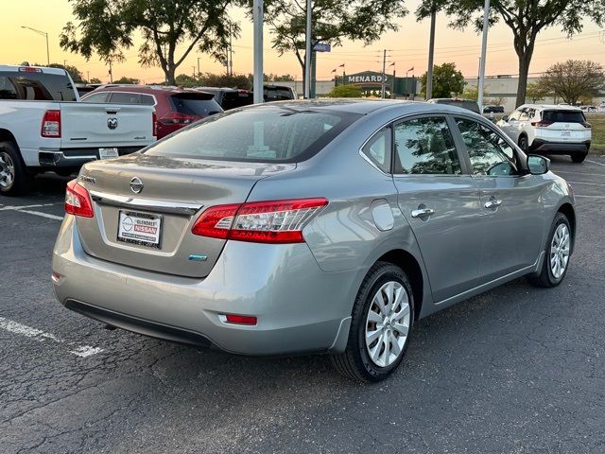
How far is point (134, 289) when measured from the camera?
10.5 feet

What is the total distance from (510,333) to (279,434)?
2202mm

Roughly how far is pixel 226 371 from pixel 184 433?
753mm

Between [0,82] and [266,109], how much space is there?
293 inches

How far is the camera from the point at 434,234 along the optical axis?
3887mm

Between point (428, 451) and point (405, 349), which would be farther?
point (405, 349)

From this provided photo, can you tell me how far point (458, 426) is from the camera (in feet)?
10.4

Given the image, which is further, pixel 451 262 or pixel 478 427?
pixel 451 262

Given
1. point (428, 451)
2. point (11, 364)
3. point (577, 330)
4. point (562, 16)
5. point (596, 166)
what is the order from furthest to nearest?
1. point (562, 16)
2. point (596, 166)
3. point (577, 330)
4. point (11, 364)
5. point (428, 451)

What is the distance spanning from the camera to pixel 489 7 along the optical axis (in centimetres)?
2545

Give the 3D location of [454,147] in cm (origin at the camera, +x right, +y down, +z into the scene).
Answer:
(105, -55, 435)

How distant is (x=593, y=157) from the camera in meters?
21.5

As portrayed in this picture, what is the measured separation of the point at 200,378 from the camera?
3678 millimetres

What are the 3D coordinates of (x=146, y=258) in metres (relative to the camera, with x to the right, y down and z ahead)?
(-0.80, 0.16, 3.21)

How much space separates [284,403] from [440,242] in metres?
1.41

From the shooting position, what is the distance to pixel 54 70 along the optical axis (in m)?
10.8

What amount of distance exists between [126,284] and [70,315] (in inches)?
67.0

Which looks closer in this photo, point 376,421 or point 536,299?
point 376,421

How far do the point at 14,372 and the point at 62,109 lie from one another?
609 cm

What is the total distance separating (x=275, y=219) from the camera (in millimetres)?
2986

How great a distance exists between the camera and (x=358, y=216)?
3.32m

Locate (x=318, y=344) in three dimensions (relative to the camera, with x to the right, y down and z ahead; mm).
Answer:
(80, 600, 3199)

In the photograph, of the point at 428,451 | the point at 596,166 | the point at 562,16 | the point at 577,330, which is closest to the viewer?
the point at 428,451
